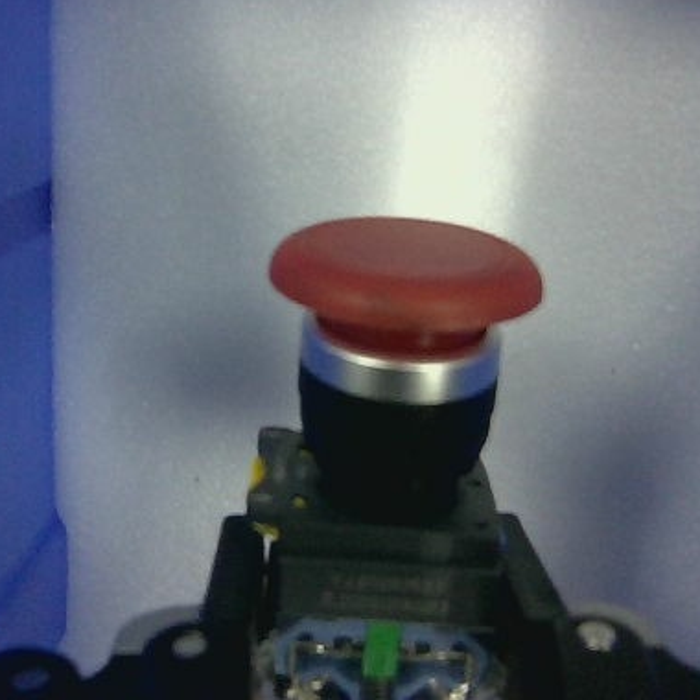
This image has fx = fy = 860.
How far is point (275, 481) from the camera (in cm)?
13.5
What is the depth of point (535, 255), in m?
0.173
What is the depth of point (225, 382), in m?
0.190
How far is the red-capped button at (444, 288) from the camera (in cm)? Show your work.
Physical span ≈ 4.1 cm
Edge pixels: (271, 279), (541, 294)
Apparent span = sqrt((541 - 271)^2 + (294 - 279)^2) = 270 px
Distance from the camera = focal length * physical span / apparent span = 860 * 4.1 / 270 = 13.1 cm
